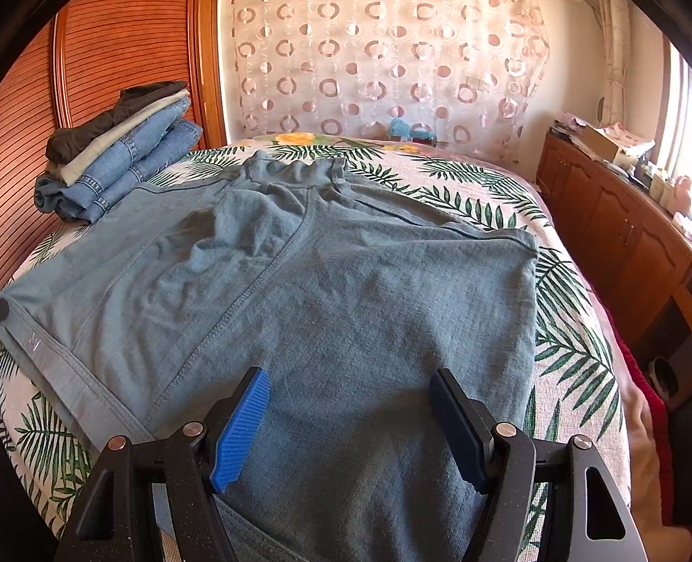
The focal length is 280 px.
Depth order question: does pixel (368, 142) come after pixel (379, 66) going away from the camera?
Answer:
no
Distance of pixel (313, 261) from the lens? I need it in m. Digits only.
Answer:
0.166
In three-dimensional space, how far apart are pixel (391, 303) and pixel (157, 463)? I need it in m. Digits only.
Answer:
0.119
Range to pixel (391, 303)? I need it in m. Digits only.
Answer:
0.140
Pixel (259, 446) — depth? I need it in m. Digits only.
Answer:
0.092
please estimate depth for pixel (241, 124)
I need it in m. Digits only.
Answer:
1.945
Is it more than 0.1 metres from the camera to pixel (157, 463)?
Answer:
no
